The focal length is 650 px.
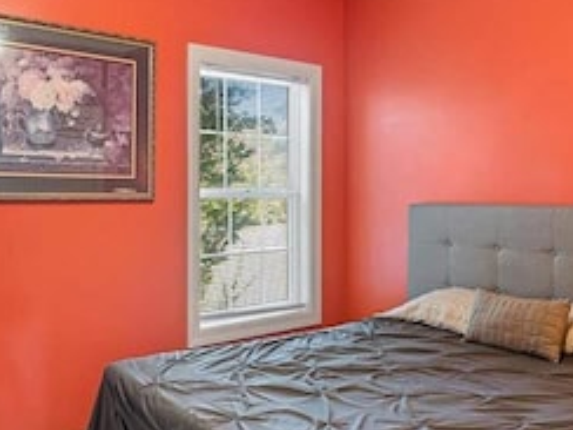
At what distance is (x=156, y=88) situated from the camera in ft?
10.9

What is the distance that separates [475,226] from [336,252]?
3.41 ft

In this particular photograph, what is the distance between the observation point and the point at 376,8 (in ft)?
13.6

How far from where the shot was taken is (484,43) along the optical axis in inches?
143

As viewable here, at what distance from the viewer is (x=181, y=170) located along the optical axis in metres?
3.47

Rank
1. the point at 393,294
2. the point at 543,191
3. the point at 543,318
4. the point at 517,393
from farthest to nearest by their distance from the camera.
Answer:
the point at 393,294 → the point at 543,191 → the point at 543,318 → the point at 517,393

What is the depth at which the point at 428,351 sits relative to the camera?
2.89 m

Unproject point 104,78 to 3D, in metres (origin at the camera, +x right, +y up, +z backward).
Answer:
(-0.91, 0.68, -3.10)

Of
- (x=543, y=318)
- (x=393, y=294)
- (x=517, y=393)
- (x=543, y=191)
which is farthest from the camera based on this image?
(x=393, y=294)

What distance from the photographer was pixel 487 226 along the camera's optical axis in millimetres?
3526

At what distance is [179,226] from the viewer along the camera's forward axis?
11.4ft

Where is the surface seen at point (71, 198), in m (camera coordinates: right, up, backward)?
(-1.05, 0.08, -3.03)

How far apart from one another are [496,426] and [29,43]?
2.42m

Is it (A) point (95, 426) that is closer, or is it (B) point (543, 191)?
(A) point (95, 426)

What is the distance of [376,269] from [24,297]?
7.26 feet

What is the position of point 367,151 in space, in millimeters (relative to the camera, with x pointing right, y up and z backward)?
(495, 418, -4243)

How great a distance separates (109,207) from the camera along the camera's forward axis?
10.5 feet

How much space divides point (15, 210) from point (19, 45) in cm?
75

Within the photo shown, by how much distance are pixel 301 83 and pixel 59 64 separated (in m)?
1.65

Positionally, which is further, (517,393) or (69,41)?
(69,41)

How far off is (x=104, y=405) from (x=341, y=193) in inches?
94.5

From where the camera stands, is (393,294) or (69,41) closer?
(69,41)

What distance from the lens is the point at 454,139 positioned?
3.79 m
